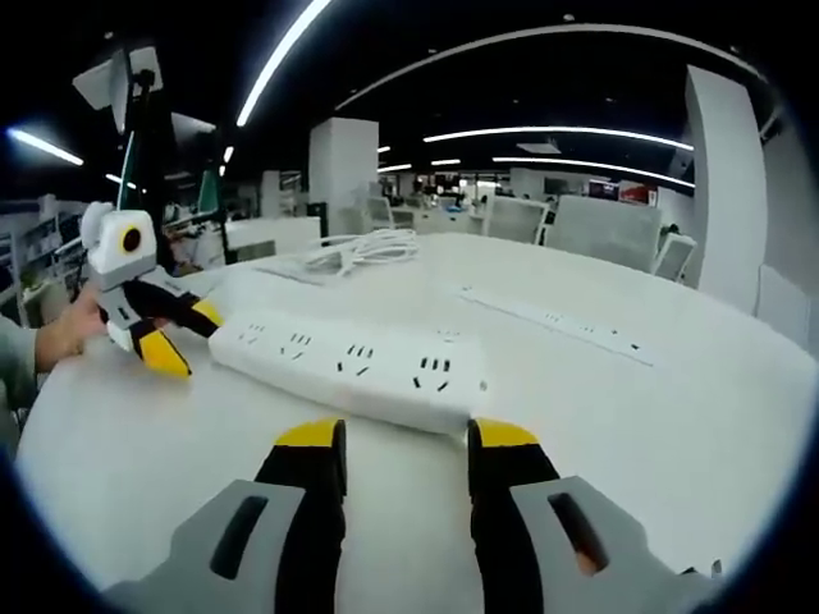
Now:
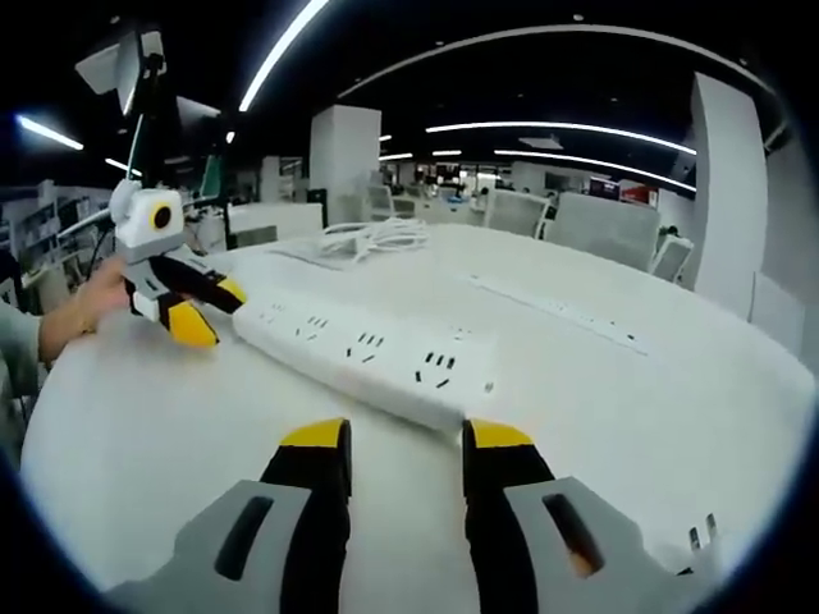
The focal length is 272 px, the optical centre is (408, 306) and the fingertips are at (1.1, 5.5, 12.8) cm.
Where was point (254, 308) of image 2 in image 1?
[232, 330]
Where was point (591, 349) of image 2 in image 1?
[589, 362]
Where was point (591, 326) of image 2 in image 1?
[590, 338]
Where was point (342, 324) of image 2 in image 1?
[328, 339]
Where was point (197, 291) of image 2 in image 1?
[173, 314]
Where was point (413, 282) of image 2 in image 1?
[399, 294]
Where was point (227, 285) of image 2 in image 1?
[201, 308]
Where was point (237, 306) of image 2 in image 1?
[213, 329]
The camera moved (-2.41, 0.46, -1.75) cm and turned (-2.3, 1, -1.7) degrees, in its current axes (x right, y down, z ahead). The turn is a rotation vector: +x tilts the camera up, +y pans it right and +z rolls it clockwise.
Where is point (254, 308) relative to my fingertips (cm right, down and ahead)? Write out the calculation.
Match in image 1: (232, 330)
Lens distortion: too large to triangulate
Estimated depth ≈ 20.4 cm
Right of the camera ≈ -13.1 cm
Down from the camera ≈ 0.2 cm
From the fingertips = (right, down, depth) − fingertips = (-13.1, 0.2, 20.4) − (1.1, 5.5, 12.8) = (-14.2, -5.3, 7.6) cm
Would closing now pinch that exact spot? no
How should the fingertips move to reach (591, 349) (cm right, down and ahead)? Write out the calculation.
Match in image 1: (589, 362)
Lens distortion: too large to triangulate
Estimated depth ≈ 21.3 cm
Right of the camera ≈ 17.4 cm
Down from the camera ≈ 4.1 cm
From the fingertips = (right, down, depth) − fingertips = (17.4, 4.1, 21.3) − (1.1, 5.5, 12.8) = (16.3, -1.4, 8.5) cm
Would closing now pinch that exact spot? no
